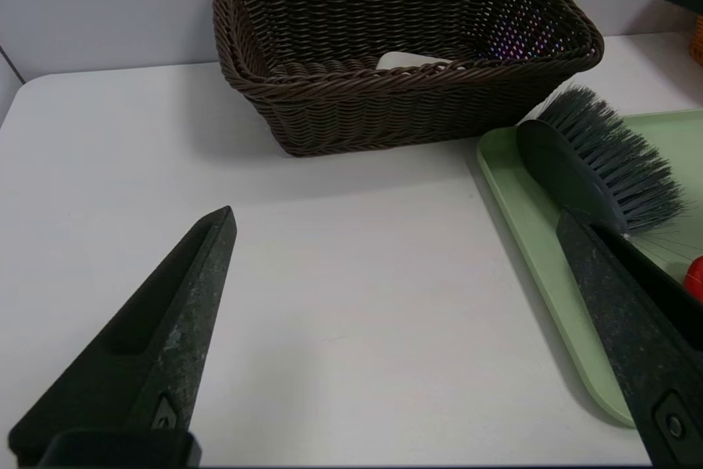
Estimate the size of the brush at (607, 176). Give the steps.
True size ~ 12.8 cm
Opposite edges: (540, 114), (661, 226)
Apparent size = sqrt((661 - 540)**2 + (226 - 114)**2) = 165 px
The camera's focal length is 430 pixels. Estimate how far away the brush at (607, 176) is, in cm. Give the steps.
Distance from the camera = focal length * true size / apparent size = 430 * 12.8 / 165 = 33.4 cm
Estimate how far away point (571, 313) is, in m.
0.299
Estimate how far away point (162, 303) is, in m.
0.082
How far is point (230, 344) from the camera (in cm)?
28.2
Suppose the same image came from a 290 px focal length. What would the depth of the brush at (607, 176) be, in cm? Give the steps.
Distance from the camera = focal length * true size / apparent size = 290 * 12.8 / 165 = 22.5 cm
